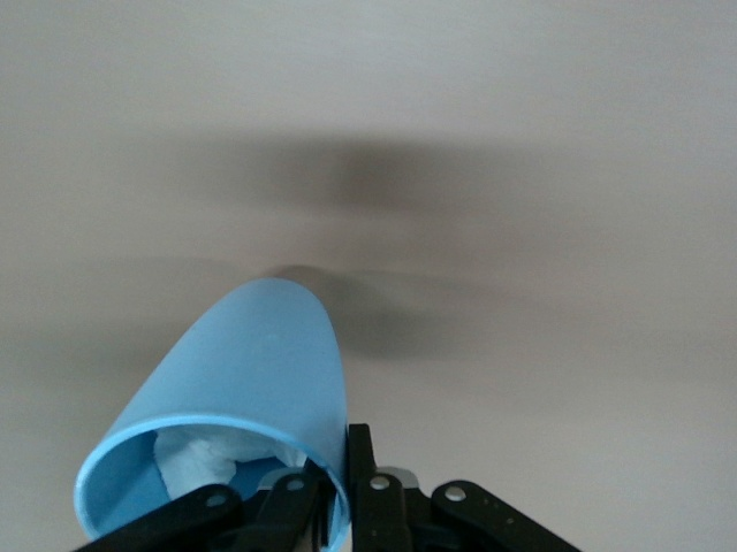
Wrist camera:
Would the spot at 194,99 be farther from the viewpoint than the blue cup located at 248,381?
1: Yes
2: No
1: Yes
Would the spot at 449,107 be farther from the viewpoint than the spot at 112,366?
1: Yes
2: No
2: No
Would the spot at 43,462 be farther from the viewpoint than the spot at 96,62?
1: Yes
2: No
1: Yes
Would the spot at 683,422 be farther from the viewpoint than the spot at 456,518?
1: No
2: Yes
2: Yes
